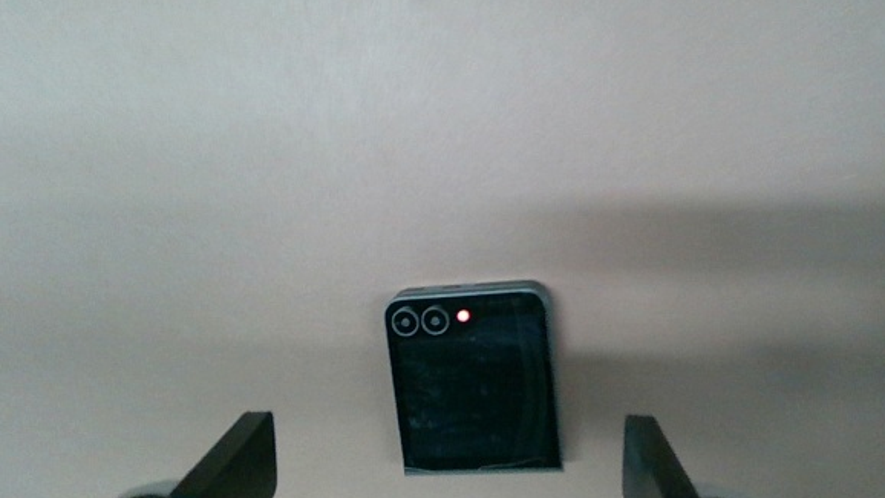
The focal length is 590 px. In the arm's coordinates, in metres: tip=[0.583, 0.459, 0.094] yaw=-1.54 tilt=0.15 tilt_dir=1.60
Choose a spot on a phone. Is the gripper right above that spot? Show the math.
Phone: pixel (467, 345)
Going straight down, the gripper lands at: (496, 331)
Offset right in the picture: about -0.012 m
Offset up in the picture: about -0.007 m
Picture right, in the arm's axes = (cos(yaw), sin(yaw)) = (cos(-1.54), sin(-1.54)) = (0.031, -1.000)
Picture up, in the arm's axes = (-sin(yaw), cos(yaw)) = (1.000, 0.031)
Move = offset right * picture right + offset up * picture up = -0.012 * (0.031, -1.000) + (-0.007) * (1.000, 0.031) = (-0.007, 0.012) m
Target = tip + move = (0.583, 0.459) + (-0.007, 0.012) = (0.576, 0.471) m
Length of the move = sqrt((-0.007)^2 + 0.012^2) = 0.014 m
Lined up (within 0.02 m)? 0.014 < 0.02, so yes
